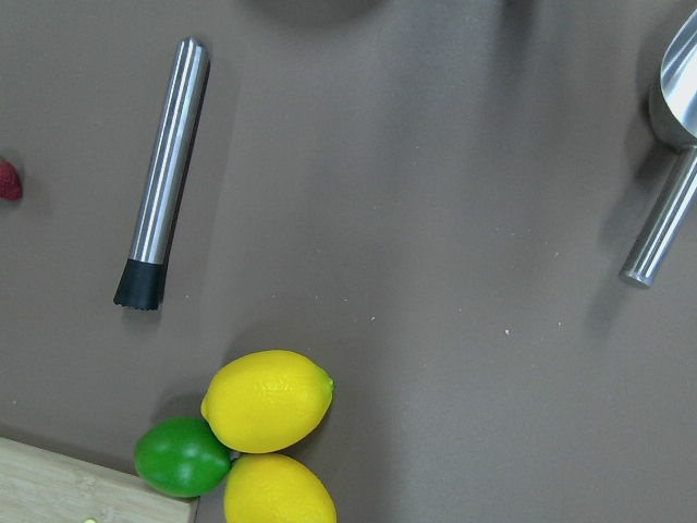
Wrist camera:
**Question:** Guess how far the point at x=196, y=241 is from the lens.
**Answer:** 39.1 centimeters

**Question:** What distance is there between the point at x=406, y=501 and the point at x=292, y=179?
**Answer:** 25.4 centimeters

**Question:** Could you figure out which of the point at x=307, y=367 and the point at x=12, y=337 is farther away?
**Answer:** the point at x=12, y=337

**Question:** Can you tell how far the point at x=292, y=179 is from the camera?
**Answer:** 38.3 centimeters

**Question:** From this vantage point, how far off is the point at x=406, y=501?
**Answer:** 37.0 centimeters

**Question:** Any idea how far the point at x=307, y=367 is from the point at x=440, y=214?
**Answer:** 14.6 centimeters

